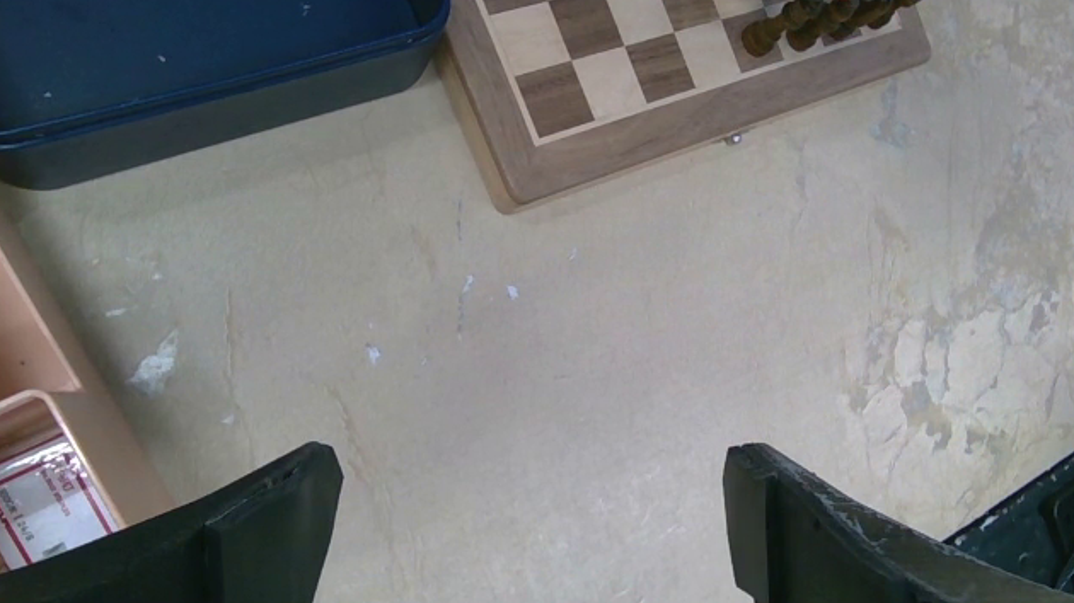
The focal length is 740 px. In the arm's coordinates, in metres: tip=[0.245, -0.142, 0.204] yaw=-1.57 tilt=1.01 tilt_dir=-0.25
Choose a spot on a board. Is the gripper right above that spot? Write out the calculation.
Board: at (595, 89)
Where the gripper would land: (395, 445)
Error right in the picture ≈ 0.082 m
Error up in the picture ≈ 0.168 m
Picture right, in the arm's axes = (cos(yaw), sin(yaw)) = (cos(-1.57), sin(-1.57)) = (0.001, -1.000)
Picture up, in the arm's axes = (-sin(yaw), cos(yaw)) = (1.000, 0.001)
Move = error right × picture right + error up × picture up = 0.082 × (0.001, -1.000) + 0.168 × (1.000, 0.001) = (0.168, -0.082) m
New position = tip + move = (0.245, -0.142) + (0.168, -0.082) = (0.413, -0.224) m
Length of the move = √(0.168² + (-0.082)²) = 0.187 m
Lined up (within 0.02 m)? 0.187 ≥ 0.02, so no
